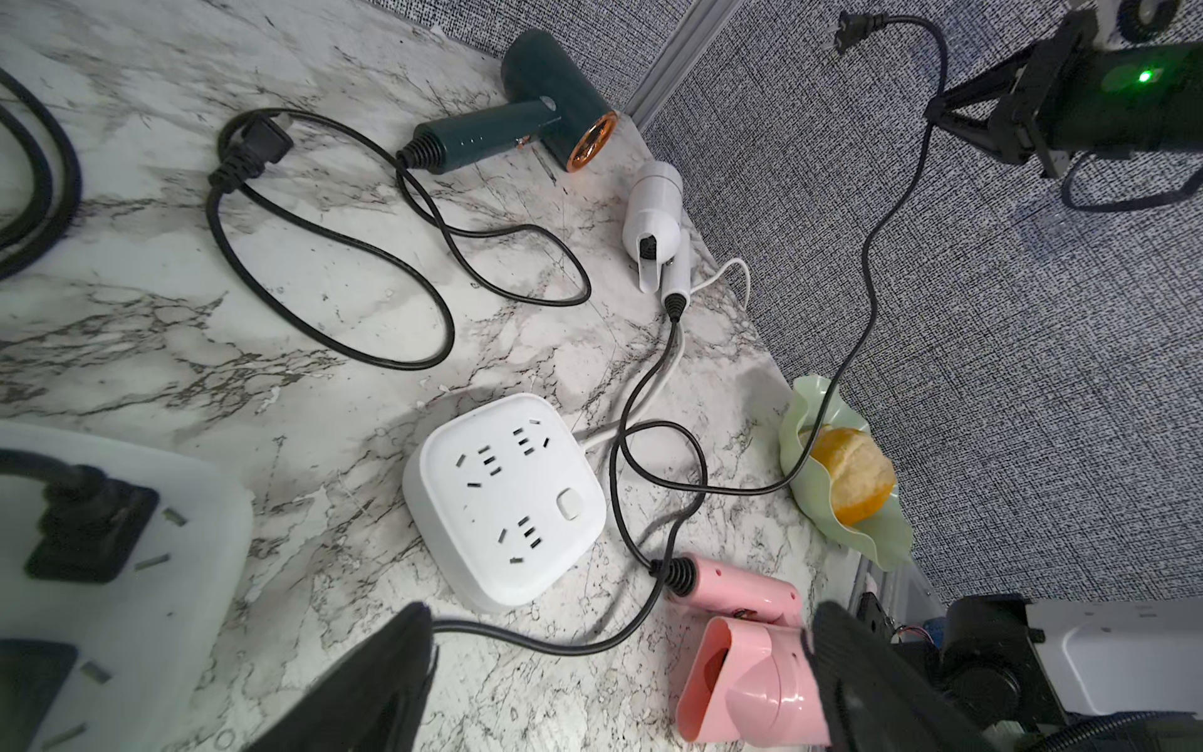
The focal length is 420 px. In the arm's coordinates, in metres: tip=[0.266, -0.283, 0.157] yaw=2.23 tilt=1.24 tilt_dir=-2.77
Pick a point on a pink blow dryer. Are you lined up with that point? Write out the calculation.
Pink blow dryer: pixel (749, 695)
Where the gripper would land if lowered vertically: (401, 675)
Error right in the picture ~ 0.185 m
Error up in the picture ~ -0.002 m
Picture right, in the arm's axes = (cos(yaw), sin(yaw)) = (cos(2.23), sin(2.23)) = (-0.612, 0.790)
Picture up, in the arm's axes = (-sin(yaw), cos(yaw)) = (-0.790, -0.612)
Move = error right * picture right + error up * picture up = 0.185 * (-0.612, 0.790) + (-0.002) * (-0.790, -0.612) = (-0.112, 0.147) m
New position = tip + move = (0.266, -0.283) + (-0.112, 0.147) = (0.154, -0.136) m
Length of the move = sqrt((-0.112)**2 + 0.147**2) = 0.185 m
Lined up (within 0.02 m)? 0.185 >= 0.02, so no
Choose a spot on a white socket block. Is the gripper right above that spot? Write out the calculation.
White socket block: pixel (499, 484)
Where the gripper would land if lowered vertically: (401, 675)
Error right in the picture ~ 0.017 m
Error up in the picture ~ 0.077 m
Picture right, in the arm's axes = (cos(yaw), sin(yaw)) = (cos(2.23), sin(2.23)) = (-0.612, 0.790)
Picture up, in the arm's axes = (-sin(yaw), cos(yaw)) = (-0.790, -0.612)
Move = error right * picture right + error up * picture up = 0.017 * (-0.612, 0.790) + 0.077 * (-0.790, -0.612) = (-0.071, -0.034) m
New position = tip + move = (0.266, -0.283) + (-0.071, -0.034) = (0.195, -0.317) m
Length of the move = sqrt((-0.071)**2 + (-0.034)**2) = 0.079 m
Lined up (within 0.02 m)? 0.079 >= 0.02, so no
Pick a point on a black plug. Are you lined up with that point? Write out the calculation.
Black plug: pixel (265, 142)
Where the gripper would land if lowered vertically: (401, 675)
Error right in the picture ~ -0.147 m
Error up in the picture ~ 0.217 m
Picture right, in the arm's axes = (cos(yaw), sin(yaw)) = (cos(2.23), sin(2.23)) = (-0.612, 0.790)
Picture up, in the arm's axes = (-sin(yaw), cos(yaw)) = (-0.790, -0.612)
Move = error right * picture right + error up * picture up = -0.147 * (-0.612, 0.790) + 0.217 * (-0.790, -0.612) = (-0.081, -0.249) m
New position = tip + move = (0.266, -0.283) + (-0.081, -0.249) = (0.185, -0.532) m
Length of the move = sqrt((-0.081)**2 + (-0.249)**2) = 0.262 m
Lined up (within 0.02 m)? 0.262 >= 0.02, so no
